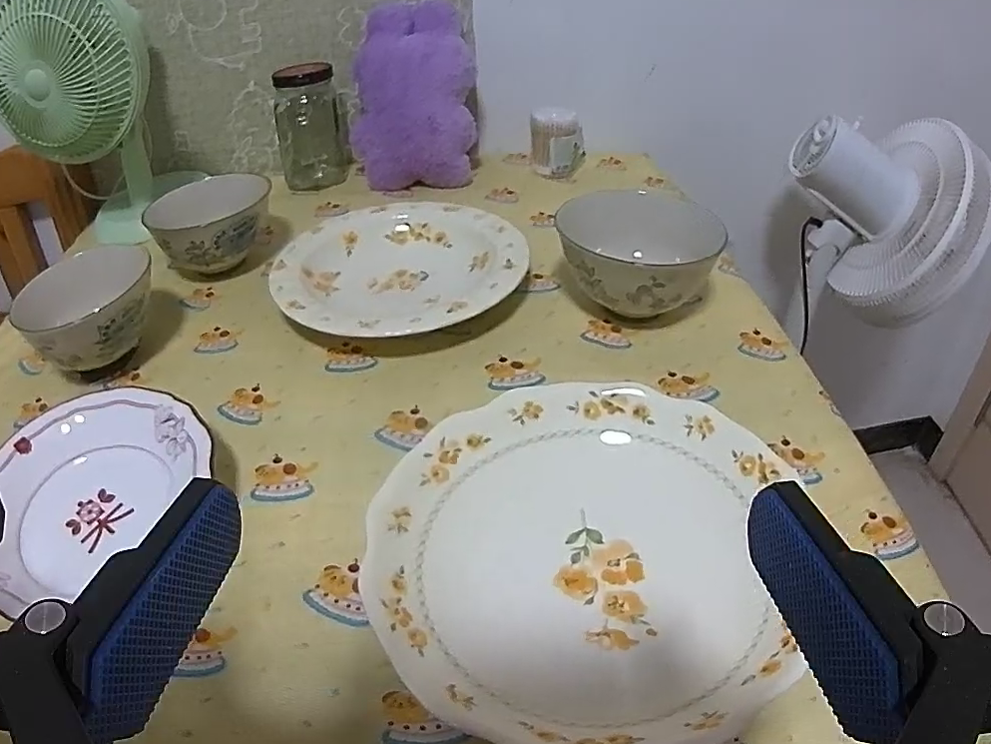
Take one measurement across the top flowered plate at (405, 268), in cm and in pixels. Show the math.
Real size ~ 20.1 cm
Opposite edges: (269, 284), (528, 256)
Size in the image = sqrt((528 - 269)**2 + (284 - 256)**2) = 261 px
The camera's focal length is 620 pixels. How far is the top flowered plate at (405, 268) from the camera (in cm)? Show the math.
Distance from the camera = focal length * real size / size in the image = 620 * 20.1 / 261 = 47.7 cm
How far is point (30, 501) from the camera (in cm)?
29.1
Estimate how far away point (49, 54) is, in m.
0.44
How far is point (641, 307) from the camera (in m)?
0.42
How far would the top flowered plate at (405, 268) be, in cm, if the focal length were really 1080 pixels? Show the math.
Distance from the camera = focal length * real size / size in the image = 1080 * 20.1 / 261 = 83.2 cm
